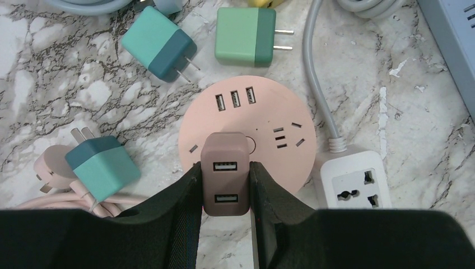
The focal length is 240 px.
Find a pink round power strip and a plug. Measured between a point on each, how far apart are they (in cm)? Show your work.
Pink round power strip: at (246, 105), depth ≈ 18.6 cm
Plug: at (155, 41), depth ≈ 18.7 cm
Offset across the image ≈ 8.6 cm
Depth offset = 18.7 - 18.6 = 0.1 cm
Total distance = √(offset across the image² + depth offset²) = √(8.6² + 0.1²) = 8.6 cm
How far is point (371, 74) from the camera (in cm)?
20.8
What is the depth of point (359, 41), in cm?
20.7
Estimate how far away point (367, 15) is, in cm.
18.8
